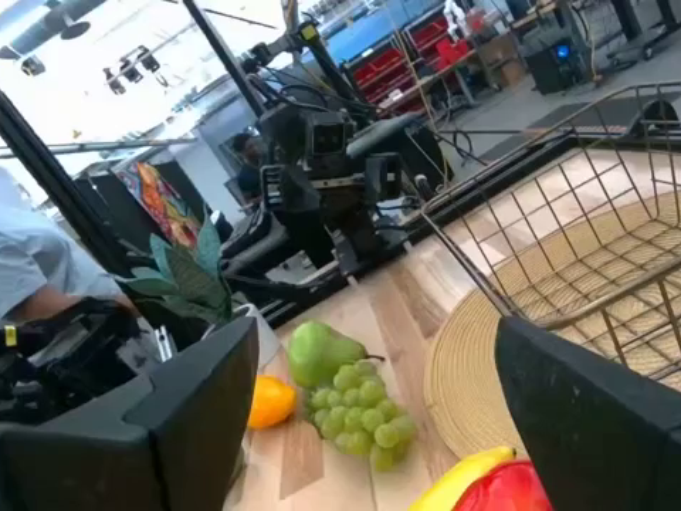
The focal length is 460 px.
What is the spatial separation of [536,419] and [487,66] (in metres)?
4.38

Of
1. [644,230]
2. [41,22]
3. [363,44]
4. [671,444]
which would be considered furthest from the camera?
[363,44]

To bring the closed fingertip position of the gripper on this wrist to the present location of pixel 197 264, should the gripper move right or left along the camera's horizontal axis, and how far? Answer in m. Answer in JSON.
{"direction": "left", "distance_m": 0.198}

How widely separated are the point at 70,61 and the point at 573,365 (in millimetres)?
4259

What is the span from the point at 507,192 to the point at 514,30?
362.3 centimetres

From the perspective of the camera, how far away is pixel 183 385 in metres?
0.07

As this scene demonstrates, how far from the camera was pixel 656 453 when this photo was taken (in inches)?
2.41

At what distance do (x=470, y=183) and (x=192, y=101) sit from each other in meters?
3.56

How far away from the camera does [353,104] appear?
152.3cm

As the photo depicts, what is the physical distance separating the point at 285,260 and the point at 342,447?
77.3cm

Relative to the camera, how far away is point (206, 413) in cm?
7.1

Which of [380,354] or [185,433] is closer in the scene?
[185,433]

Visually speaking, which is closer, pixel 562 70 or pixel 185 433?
pixel 185 433

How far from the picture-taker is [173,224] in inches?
118.08

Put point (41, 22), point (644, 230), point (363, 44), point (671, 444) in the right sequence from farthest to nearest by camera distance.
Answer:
point (363, 44), point (41, 22), point (644, 230), point (671, 444)

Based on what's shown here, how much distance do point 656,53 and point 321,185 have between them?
3691 mm

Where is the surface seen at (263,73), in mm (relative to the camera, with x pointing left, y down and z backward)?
(205, -483, -1222)

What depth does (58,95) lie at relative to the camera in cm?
348.4

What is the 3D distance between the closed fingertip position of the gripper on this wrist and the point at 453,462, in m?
0.27

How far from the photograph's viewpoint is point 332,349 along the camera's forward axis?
495mm

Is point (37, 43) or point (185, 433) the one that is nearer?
point (185, 433)

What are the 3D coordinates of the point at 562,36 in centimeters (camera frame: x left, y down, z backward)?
(-168.3, -166.2, -350.6)

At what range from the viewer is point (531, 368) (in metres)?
0.09

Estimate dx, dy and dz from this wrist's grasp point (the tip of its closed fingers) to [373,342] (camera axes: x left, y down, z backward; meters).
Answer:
(-0.031, 0.087, -0.455)

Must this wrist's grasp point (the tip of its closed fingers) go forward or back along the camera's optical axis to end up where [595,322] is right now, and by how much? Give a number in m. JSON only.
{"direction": "forward", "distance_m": 0.275}

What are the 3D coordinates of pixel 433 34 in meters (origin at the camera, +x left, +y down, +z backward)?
(-0.790, -1.878, -3.937)

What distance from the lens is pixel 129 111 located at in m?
3.70
